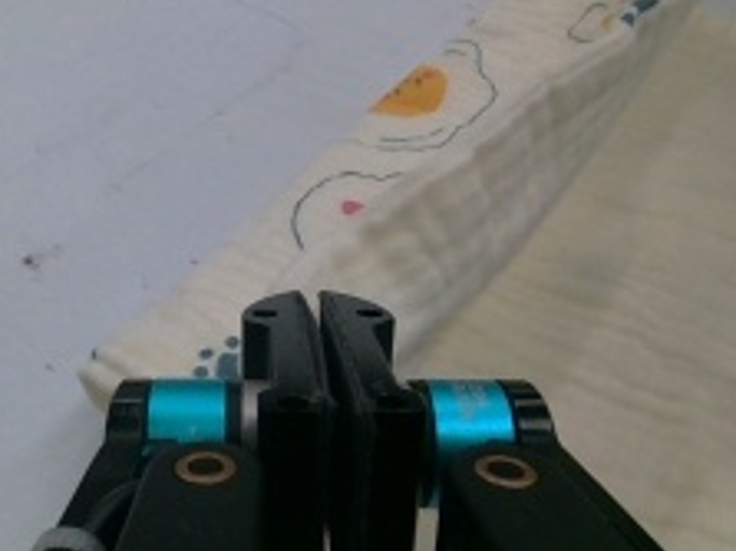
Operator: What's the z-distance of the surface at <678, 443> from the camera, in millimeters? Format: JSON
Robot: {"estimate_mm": 195}
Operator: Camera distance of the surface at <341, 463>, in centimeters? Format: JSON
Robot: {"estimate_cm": 8.6}
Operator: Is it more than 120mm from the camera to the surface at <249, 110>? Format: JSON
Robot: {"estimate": true}
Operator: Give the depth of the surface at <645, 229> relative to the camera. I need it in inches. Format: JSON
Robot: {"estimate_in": 9.9}
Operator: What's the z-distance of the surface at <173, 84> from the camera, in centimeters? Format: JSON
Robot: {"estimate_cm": 29.1}
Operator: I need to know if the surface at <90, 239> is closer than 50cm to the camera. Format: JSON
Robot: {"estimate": true}
